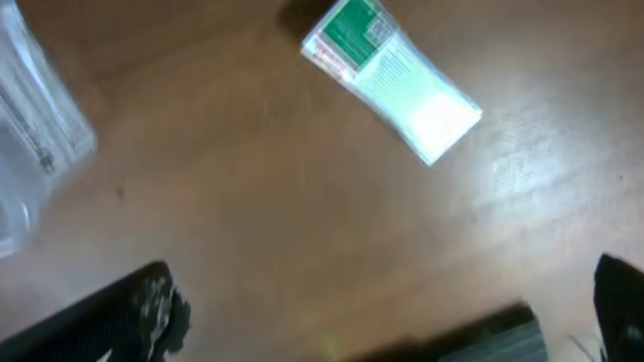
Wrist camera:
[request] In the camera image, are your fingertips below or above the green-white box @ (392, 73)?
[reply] Below
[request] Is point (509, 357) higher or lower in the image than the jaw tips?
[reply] Lower
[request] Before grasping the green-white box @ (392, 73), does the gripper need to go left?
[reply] No
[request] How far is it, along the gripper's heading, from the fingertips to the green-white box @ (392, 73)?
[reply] ~17.9cm
